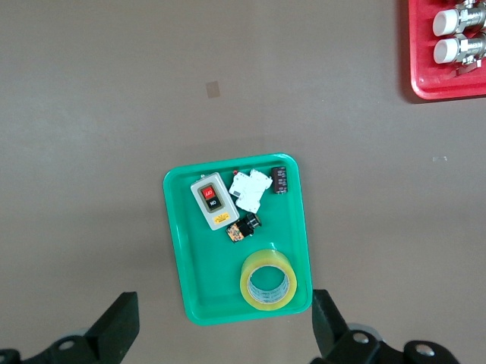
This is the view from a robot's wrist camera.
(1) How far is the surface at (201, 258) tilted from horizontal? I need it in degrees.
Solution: ~1°
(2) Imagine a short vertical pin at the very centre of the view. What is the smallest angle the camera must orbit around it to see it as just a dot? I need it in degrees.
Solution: ~7°
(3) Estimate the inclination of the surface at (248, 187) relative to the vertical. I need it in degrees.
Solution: ~87°
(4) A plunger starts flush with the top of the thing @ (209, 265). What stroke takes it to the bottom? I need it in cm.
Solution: ~2.7 cm
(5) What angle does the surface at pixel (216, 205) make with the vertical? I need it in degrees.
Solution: ~84°
